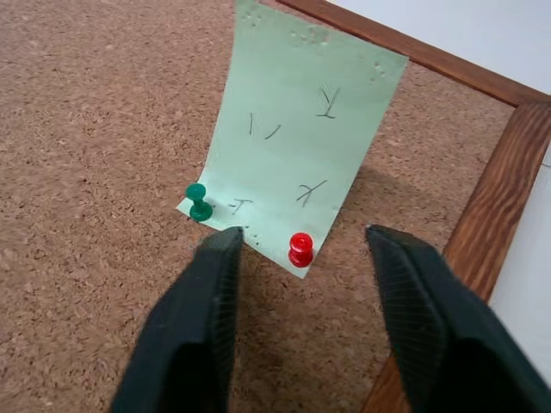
more distant of the point at (389, 194) / the point at (466, 125) = the point at (466, 125)
estimated depth of the green pushpin = 0.112 m
red pushpin visible = yes
distance from the point at (315, 225) to the point at (281, 292) = 0.027 m
